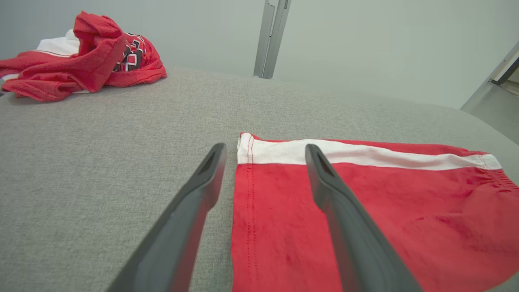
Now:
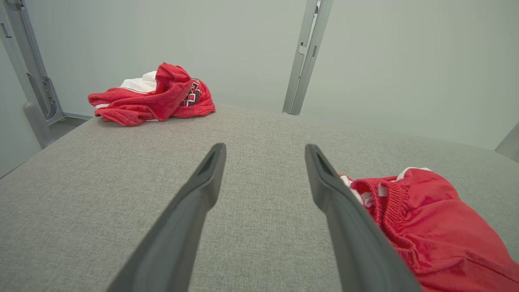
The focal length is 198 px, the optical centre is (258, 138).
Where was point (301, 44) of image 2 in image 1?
out of view
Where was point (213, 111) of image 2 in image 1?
[163, 76]
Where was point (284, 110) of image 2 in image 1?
[254, 74]
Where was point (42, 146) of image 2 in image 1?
out of view
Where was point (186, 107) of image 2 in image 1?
[125, 72]
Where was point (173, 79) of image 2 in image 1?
[98, 34]
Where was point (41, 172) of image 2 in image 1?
out of view
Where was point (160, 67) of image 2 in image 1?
[78, 18]
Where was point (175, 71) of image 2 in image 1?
[99, 23]
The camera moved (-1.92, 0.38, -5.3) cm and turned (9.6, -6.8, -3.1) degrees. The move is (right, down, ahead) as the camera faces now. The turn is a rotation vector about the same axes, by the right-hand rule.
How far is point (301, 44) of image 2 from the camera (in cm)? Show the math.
In image 1: out of view, so can't triangulate
Depth ~ 67.9 cm
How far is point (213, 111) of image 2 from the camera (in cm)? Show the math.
In image 1: (163, 76)
Lens distortion: small
With the camera's turn undone = (163, 76) rotated by (-9.6, 6.8, 3.1) degrees = (196, 109)
Parallax in x = 196 - 213 = -17 px
Pixels from centre = 196 - 258 = -62 px
Depth = (focal length * move right - pixels from centre * move ahead) / parallax = (198 * (-1.92) - (-62) * (-5.3)) / (-17) = (-380.16 - 328.6) / (-17) = -708.76 / (-17) = 41.7 cm
